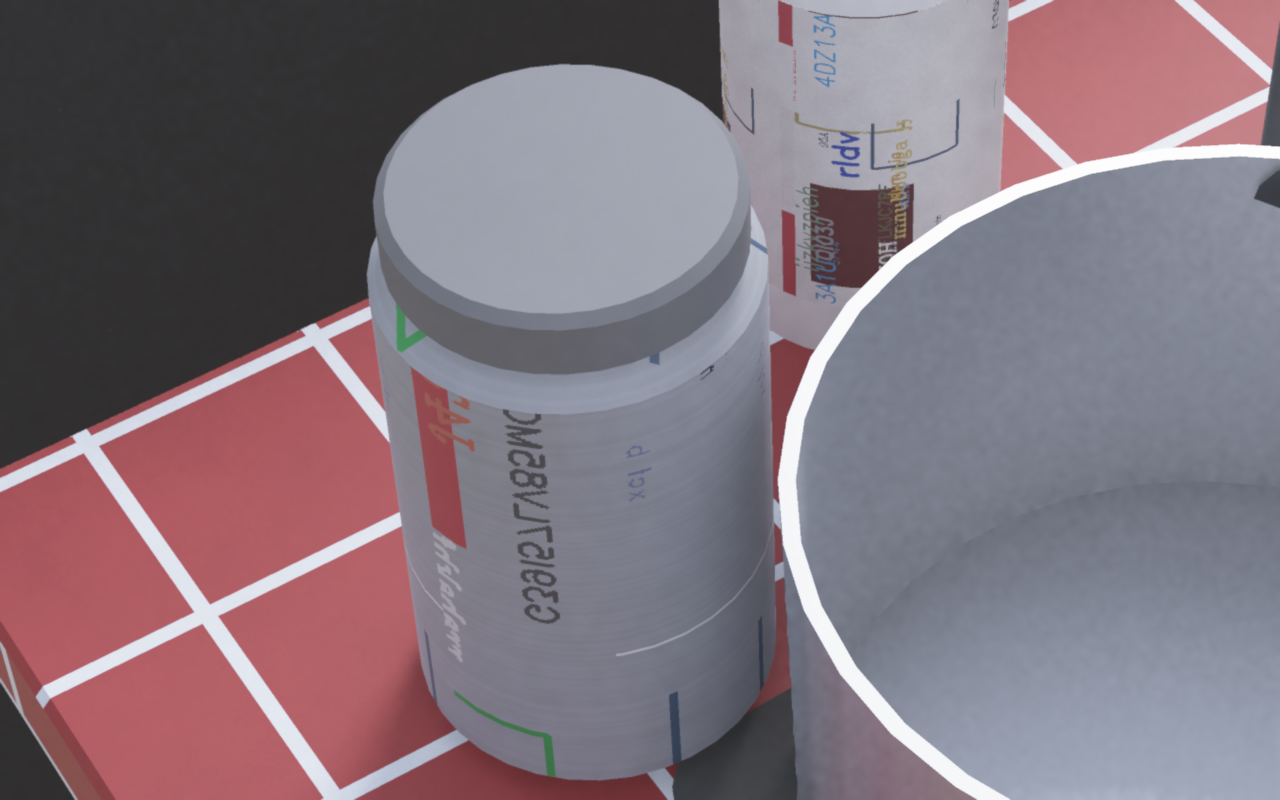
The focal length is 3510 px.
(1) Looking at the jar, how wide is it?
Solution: around 70 millimeters
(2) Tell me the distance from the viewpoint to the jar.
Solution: around 602 millimeters
